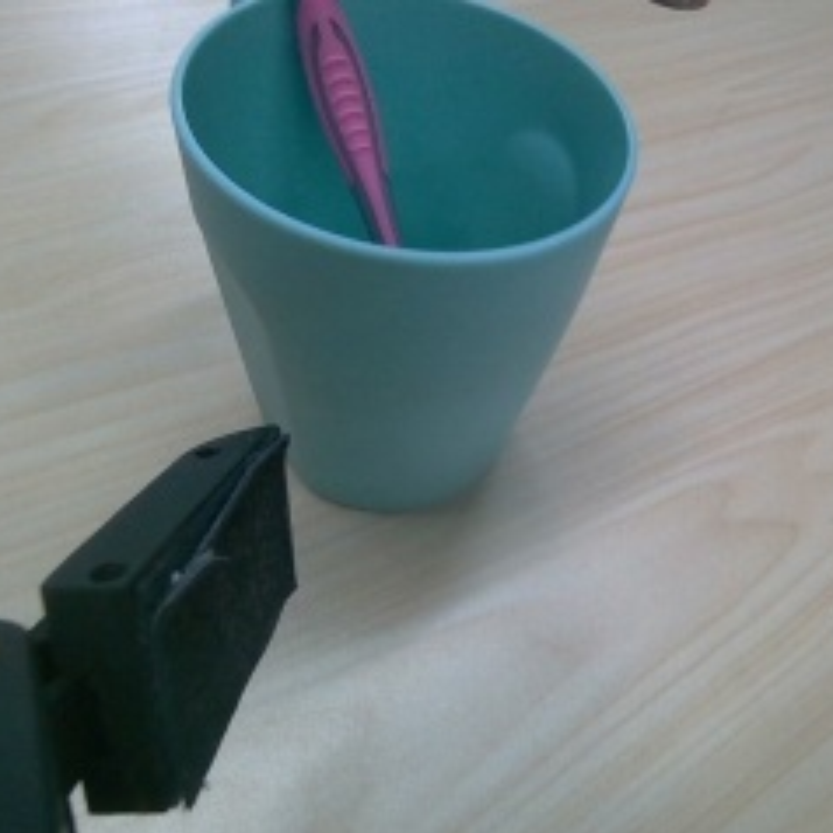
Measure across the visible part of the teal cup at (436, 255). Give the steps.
True size ≈ 7.1 cm
Edges: (211, 255), (600, 255)
Size in the image = 600 - 211 = 389 px
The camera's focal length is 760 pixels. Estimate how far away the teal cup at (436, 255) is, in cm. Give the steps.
Distance = focal length · true size / size in the image = 760 · 7.1 / 389 = 13.9 cm
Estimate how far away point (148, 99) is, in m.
0.282
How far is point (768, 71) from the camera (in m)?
0.379
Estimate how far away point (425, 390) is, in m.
0.150
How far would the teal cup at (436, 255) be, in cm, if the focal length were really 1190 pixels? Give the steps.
Distance = focal length · true size / size in the image = 1190 · 7.1 / 389 = 21.7 cm
